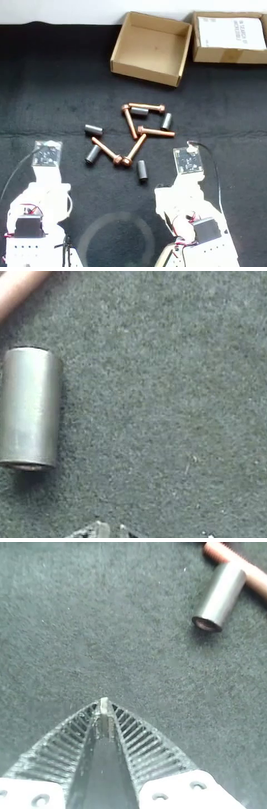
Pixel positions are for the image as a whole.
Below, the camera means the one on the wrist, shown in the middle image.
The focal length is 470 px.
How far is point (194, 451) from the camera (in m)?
0.14
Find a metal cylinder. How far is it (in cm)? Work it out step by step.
Pixel: (29, 408)
Endpoints: (25, 469), (34, 348)
Apparent size = √((34 − 25)² + (469 − 348)²) = 121 px
Actual size ≈ 3.7 cm
Distance from the camera = focal length × actual size ÷ apparent size = 470 × 3.7 ÷ 121 = 14.4 cm
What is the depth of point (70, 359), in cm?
15.8
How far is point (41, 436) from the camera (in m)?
0.14
